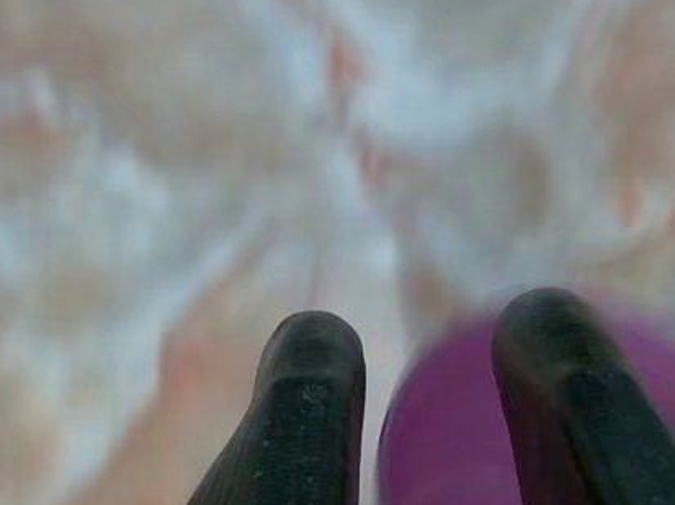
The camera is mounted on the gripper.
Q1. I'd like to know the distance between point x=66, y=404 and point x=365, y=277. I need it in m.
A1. Best guess: 0.102 metres.

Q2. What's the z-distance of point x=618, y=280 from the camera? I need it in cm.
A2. Somewhere near 23.5 centimetres.

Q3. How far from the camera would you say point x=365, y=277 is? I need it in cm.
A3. It's roughly 22.9 centimetres from the lens.

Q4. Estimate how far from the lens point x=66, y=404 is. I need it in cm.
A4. It's about 19.7 centimetres away.

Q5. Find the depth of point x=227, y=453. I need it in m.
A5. About 0.068 metres.

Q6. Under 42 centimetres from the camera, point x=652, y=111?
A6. yes

